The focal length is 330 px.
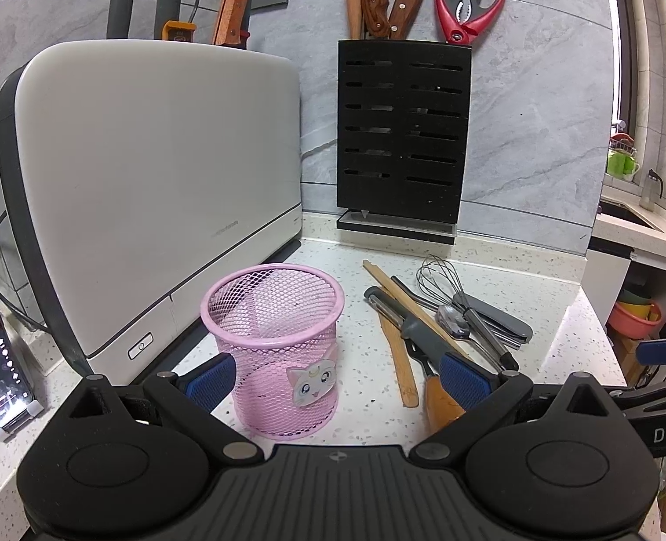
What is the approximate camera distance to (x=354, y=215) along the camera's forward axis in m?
0.462

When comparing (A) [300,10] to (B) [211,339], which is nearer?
(B) [211,339]

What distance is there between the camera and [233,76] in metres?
0.277

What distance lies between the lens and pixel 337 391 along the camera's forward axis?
24.1 cm

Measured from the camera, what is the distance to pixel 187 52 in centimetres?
21.3

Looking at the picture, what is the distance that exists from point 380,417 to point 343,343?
9.1 cm

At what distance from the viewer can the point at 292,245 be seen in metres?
0.495

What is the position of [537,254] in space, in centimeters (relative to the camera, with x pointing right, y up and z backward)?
(29.1, 2.4, -40.4)

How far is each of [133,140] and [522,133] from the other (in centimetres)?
43.3

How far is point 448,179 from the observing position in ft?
1.216

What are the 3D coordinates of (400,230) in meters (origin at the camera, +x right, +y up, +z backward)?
(0.087, 0.052, -0.419)

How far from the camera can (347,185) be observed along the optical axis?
16.51 inches

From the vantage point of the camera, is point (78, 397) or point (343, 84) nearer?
point (78, 397)

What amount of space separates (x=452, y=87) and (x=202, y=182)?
11.36 inches

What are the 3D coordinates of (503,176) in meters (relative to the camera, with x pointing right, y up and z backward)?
(0.230, 0.128, -0.391)

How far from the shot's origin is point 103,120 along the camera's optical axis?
161mm

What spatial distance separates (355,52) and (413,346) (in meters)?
0.340

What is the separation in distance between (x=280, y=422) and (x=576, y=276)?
1.475ft

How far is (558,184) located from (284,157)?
1.236ft

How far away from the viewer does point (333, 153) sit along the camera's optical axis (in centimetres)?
45.5

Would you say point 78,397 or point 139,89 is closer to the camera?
point 78,397

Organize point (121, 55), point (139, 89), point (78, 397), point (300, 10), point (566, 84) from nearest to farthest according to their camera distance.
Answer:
point (78, 397) → point (121, 55) → point (139, 89) → point (566, 84) → point (300, 10)

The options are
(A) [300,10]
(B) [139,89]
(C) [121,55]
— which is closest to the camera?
(C) [121,55]
